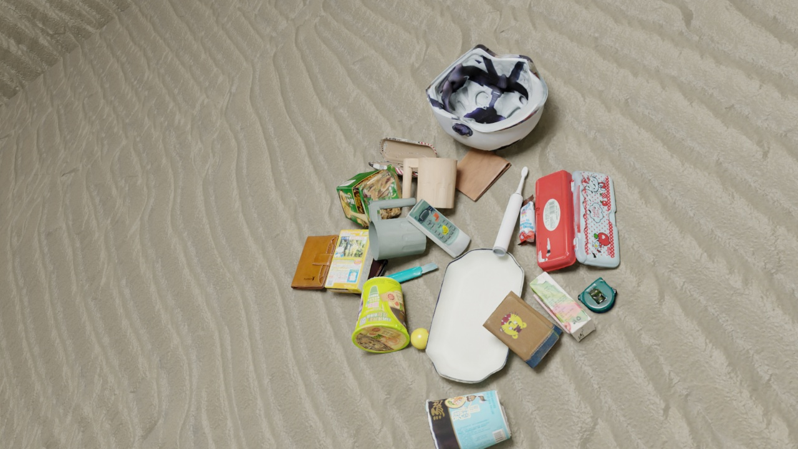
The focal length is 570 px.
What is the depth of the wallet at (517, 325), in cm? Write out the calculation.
Endpoints: (497, 306), (550, 350)
Real span ≈ 11.9 cm
Span in the image = √((550 - 497)² + (350 - 306)²) = 69 px
Depth = focal length · real span / span in the image = 570 · 11.9 / 69 = 98.3 cm
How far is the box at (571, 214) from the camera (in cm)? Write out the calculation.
Endpoints: (559, 170), (559, 269)
Real span ≈ 18.6 cm
Span in the image = 269 - 170 = 99 px
Depth = focal length · real span / span in the image = 570 · 18.6 / 99 = 107.1 cm
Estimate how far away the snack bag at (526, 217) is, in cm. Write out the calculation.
Endpoints: (530, 195), (530, 243)
Real span ≈ 9.4 cm
Span in the image = 243 - 195 = 48 px
Depth = focal length · real span / span in the image = 570 · 9.4 / 48 = 111.6 cm
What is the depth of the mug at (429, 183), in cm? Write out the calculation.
Endpoints: (402, 182), (456, 182)
Real span ≈ 11.5 cm
Span in the image = 456 - 402 = 54 px
Depth = focal length · real span / span in the image = 570 · 11.5 / 54 = 121.4 cm
